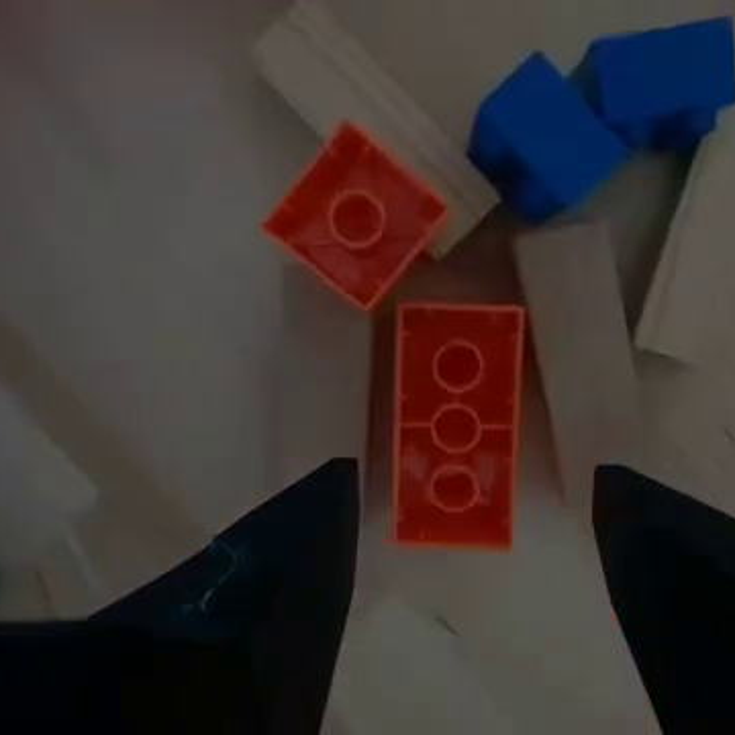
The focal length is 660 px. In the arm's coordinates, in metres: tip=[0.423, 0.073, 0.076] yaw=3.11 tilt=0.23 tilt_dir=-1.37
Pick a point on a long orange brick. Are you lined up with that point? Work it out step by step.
Long orange brick: at (458, 425)
Where the gripper would land: (474, 409)
Gap right in the picture ≈ -0.004 m
Gap up in the picture ≈ -0.004 m
Picture right, in the arm's axes = (cos(yaw), sin(yaw)) = (cos(3.11), sin(3.11)) = (-1.000, 0.032)
Picture up, in the arm's axes = (-sin(yaw), cos(yaw)) = (-0.032, -1.000)
Move = gap right · picture right + gap up · picture up = -0.004 · (-1.000, 0.032) + (-0.004) · (-0.032, -1.000) = (0.004, 0.004) m
New position = tip + move = (0.423, 0.073) + (0.004, 0.004) = (0.427, 0.077) m
Distance to move = √(0.004² + 0.004²) = 0.006 m
Lined up (within 0.02 m)? 0.006 < 0.02, so yes
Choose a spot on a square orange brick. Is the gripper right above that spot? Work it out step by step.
Square orange brick: at (356, 215)
Where the gripper would land: (474, 409)
Gap right in the picture ≈ -0.028 m
Gap up in the picture ≈ 0.047 m
Picture right, in the arm's axes = (cos(yaw), sin(yaw)) = (cos(3.11), sin(3.11)) = (-1.000, 0.032)
Picture up, in the arm's axes = (-sin(yaw), cos(yaw)) = (-0.032, -1.000)
Move = gap right · picture right + gap up · picture up = -0.028 · (-1.000, 0.032) + 0.047 · (-0.032, -1.000) = (0.026, -0.048) m
New position = tip + move = (0.423, 0.073) + (0.026, -0.048) = (0.449, 0.025) m
Distance to move = √(0.026² + (-0.048)²) = 0.055 m
Lined up (within 0.02 m)? 0.055 ≥ 0.02, so no
